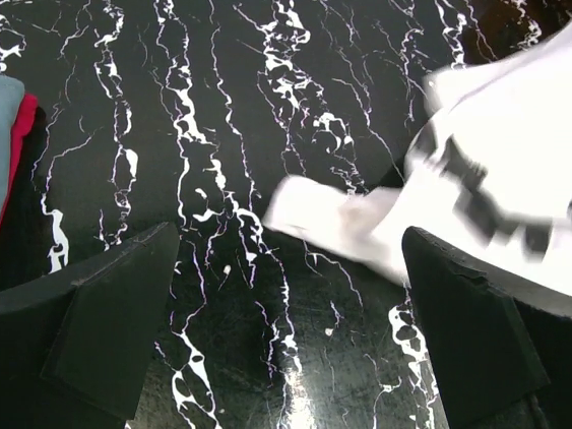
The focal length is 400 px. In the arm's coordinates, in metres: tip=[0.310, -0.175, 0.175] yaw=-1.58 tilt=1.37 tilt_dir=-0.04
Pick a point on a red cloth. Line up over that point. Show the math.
Red cloth: at (23, 123)
Spot straight below the gripper: (250, 319)
Offset right in the picture ≈ -0.193 m
Offset up in the picture ≈ 0.140 m
Picture right, in the arm's axes = (cos(yaw), sin(yaw)) = (cos(-1.58), sin(-1.58)) = (-0.009, -1.000)
Picture up, in the arm's axes = (-sin(yaw), cos(yaw)) = (1.000, -0.009)
Move = offset right × picture right + offset up × picture up = -0.193 × (-0.009, -1.000) + 0.140 × (1.000, -0.009) = (0.142, 0.192) m
New position = tip + move = (0.310, -0.175) + (0.142, 0.192) = (0.452, 0.017) m
Distance to move = √(0.142² + 0.192²) = 0.239 m
Lined up before moving (within 0.02 m)? 0.239 ≥ 0.02, so no
